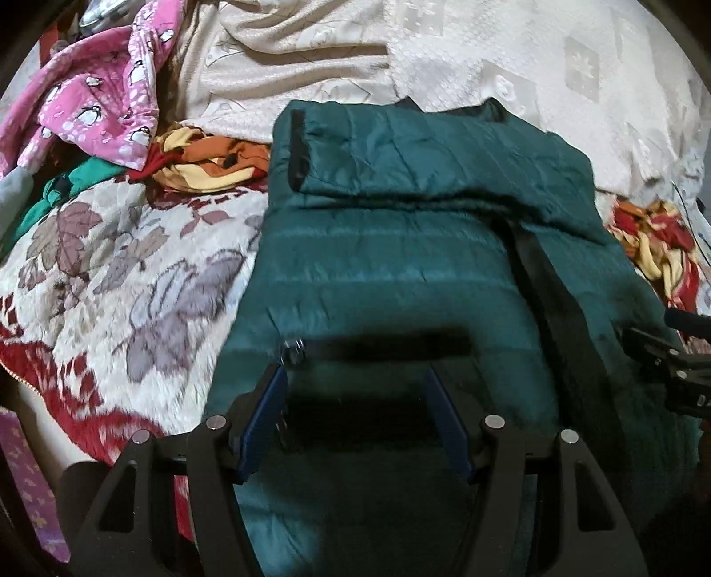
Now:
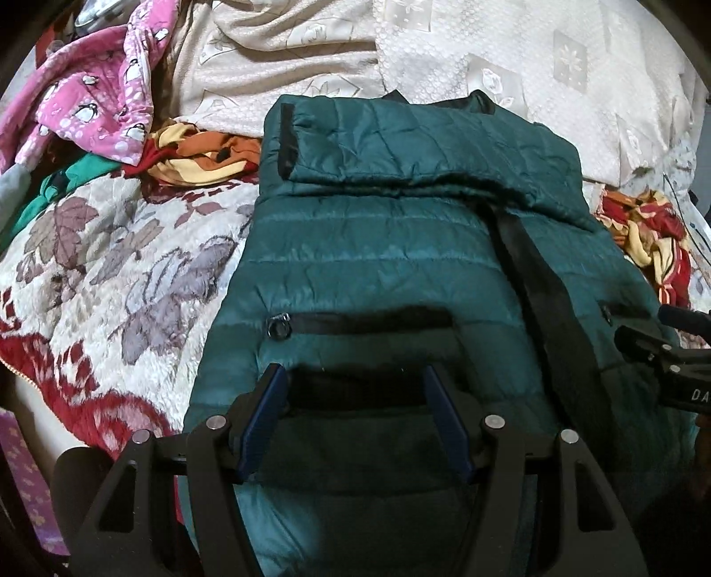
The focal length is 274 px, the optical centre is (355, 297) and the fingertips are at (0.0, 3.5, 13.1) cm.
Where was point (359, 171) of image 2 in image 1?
[374, 184]
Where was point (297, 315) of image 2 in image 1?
[311, 341]
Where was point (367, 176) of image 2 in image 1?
[382, 190]
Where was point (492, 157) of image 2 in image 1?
[508, 170]
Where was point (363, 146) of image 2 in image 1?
[377, 156]
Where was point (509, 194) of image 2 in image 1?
[525, 209]
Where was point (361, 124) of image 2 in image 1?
[374, 133]
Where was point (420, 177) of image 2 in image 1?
[436, 191]
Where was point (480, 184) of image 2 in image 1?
[497, 198]
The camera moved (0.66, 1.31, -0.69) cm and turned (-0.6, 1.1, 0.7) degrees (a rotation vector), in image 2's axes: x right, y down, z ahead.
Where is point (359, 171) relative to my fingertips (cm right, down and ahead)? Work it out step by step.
In image 1: (374, 184)
Lens distortion: too large to triangulate
Estimated depth ≈ 22.1 cm
Right of the camera ≈ 0.3 cm
Down from the camera ≈ -11.0 cm
From the fingertips = (right, down, depth) − fingertips = (0.3, -11.0, 22.1) − (0.0, 3.5, 13.1) = (0.3, -14.5, 9.0) cm
Is that point where the fingertips would close? no
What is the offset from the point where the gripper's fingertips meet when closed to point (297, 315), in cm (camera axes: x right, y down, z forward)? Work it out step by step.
In image 1: (311, 341)
Lens distortion: small
With the camera's turn undone = (311, 341) rotated by (0.6, -1.1, -0.7) degrees = (306, 339)
Parallax in y = 339 − 315 = 24 px
Pixels from centre = 339 − 297 = 42 px
Depth = (focal length × move down − pixels from centre × move ahead) ÷ parallax = (274 × 1.31 − 42 × (-0.69)) ÷ 24 = (358.94 − (-28.98)) ÷ 24 = 387.92 ÷ 24 = 16.2 cm
Right of the camera = (x − centre x) × depth ÷ focal length = (297 − 355) × 16.2 ÷ 274 = -3.4 cm
Down from the camera = (y − centre y) × depth ÷ focal length = (315 − 297) × 16.2 ÷ 274 = 1.1 cm
From the fingertips = (right, down, depth) − fingertips = (-3.4, 1.1, 16.2) − (0.0, 3.5, 13.1) = (-3.4, -2.4, 3.1) cm
Is that point where the fingertips would close? no
